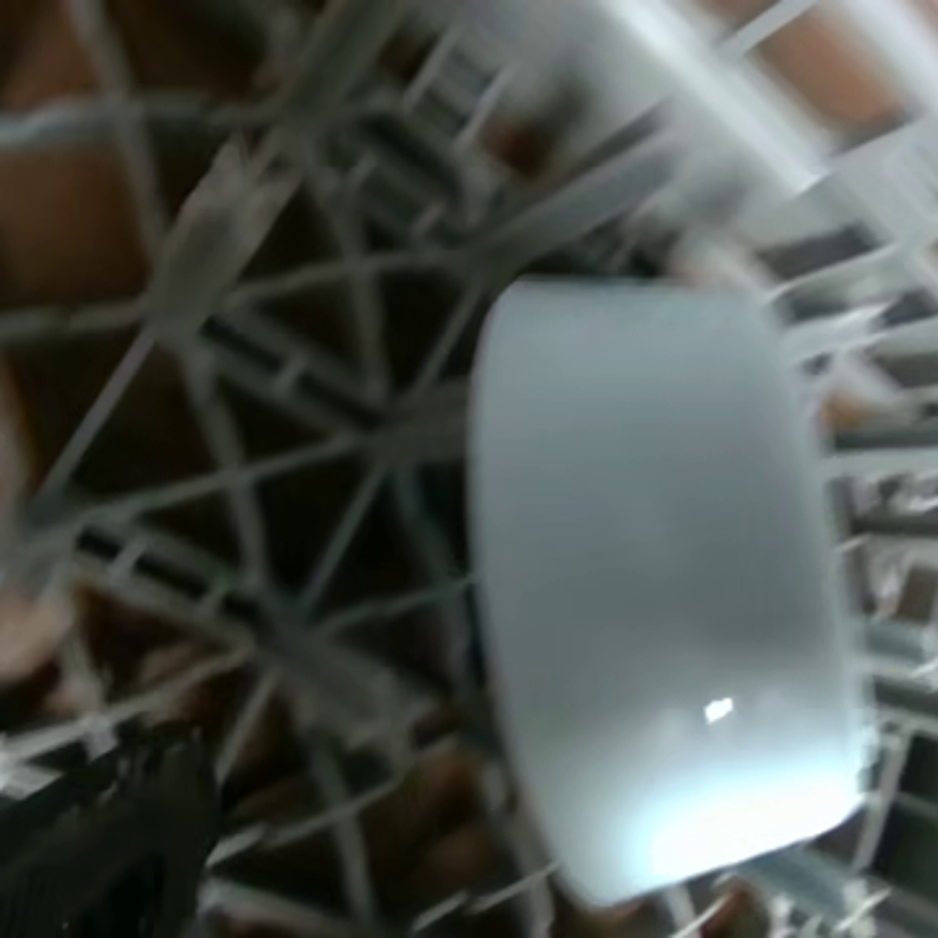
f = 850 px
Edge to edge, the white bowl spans 0.056m.
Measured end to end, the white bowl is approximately 0.098m.
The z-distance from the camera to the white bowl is 0.123m.
